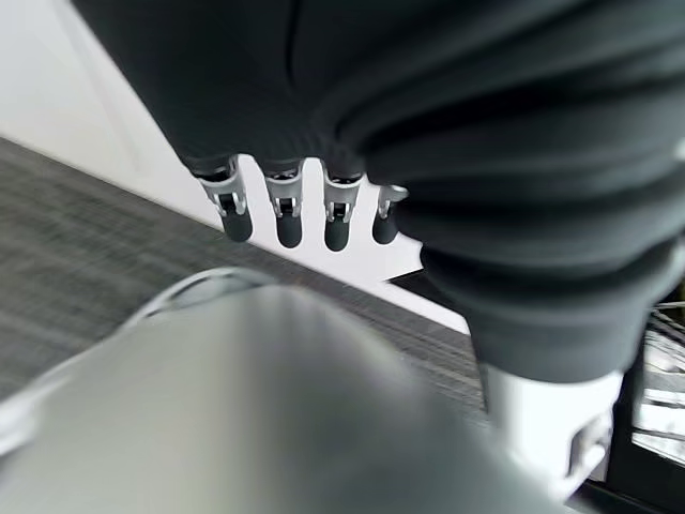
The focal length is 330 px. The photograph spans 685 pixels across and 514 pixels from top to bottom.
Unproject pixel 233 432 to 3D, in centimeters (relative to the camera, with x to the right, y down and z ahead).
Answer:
(-3.8, 5.1, 11.0)

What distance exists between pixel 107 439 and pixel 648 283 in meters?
0.166

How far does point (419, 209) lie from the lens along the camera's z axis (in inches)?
3.15

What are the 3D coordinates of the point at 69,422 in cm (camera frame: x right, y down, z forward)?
(-11.4, 6.0, 13.6)

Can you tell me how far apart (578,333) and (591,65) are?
5.4 centimetres

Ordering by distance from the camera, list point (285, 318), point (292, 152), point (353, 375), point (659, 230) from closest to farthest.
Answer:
point (659, 230), point (292, 152), point (353, 375), point (285, 318)

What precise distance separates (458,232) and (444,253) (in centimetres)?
1.2

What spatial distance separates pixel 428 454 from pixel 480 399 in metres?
0.664

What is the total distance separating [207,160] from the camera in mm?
113

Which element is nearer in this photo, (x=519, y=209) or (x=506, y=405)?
(x=519, y=209)

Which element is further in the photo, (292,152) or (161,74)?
(292,152)

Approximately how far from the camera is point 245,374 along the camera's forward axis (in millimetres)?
170

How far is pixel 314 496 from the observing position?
12.2cm

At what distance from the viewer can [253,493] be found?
0.127m

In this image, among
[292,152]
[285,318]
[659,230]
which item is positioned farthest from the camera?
[285,318]

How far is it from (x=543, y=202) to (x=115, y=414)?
0.159 meters

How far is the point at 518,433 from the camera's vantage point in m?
0.125

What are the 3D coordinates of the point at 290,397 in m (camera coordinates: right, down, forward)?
(-0.027, 0.056, 0.155)

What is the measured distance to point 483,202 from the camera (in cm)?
6.7

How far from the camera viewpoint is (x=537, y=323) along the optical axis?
74 mm

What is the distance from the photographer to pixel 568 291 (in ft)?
0.221

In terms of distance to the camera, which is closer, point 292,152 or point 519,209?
point 519,209

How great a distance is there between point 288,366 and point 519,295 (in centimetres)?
13.9
